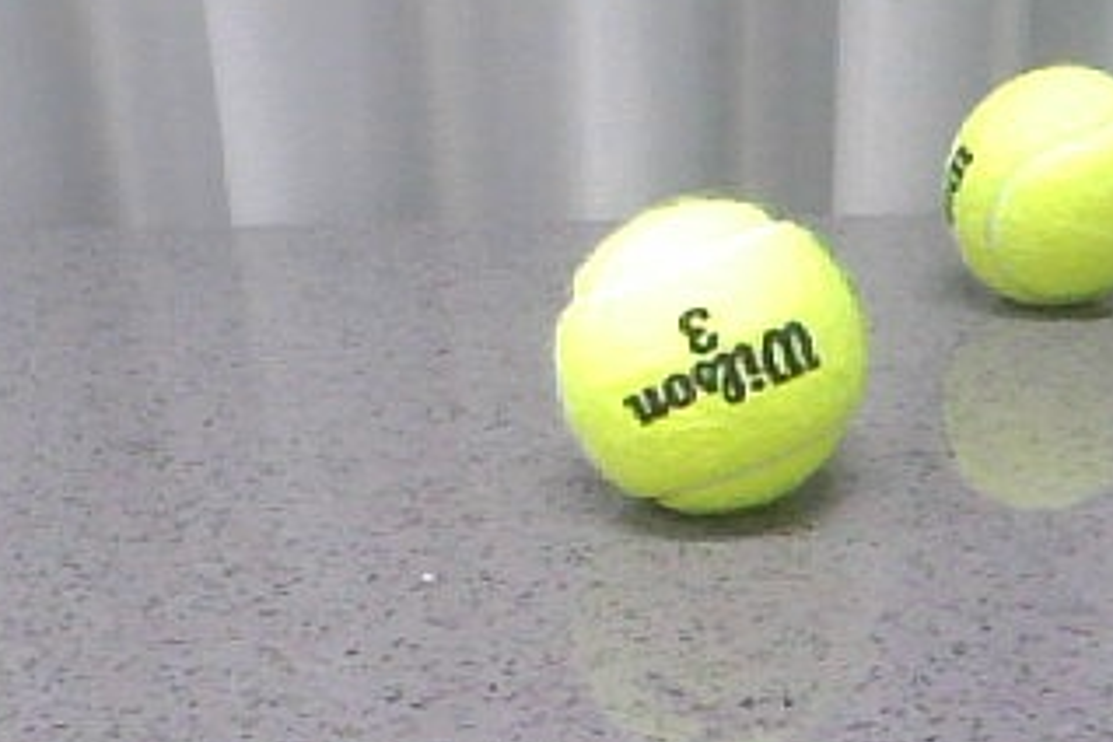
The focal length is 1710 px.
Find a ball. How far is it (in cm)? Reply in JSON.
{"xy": [712, 323], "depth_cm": 35.5}
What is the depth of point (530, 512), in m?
0.40
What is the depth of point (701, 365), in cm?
35.5
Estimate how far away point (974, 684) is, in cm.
31.4
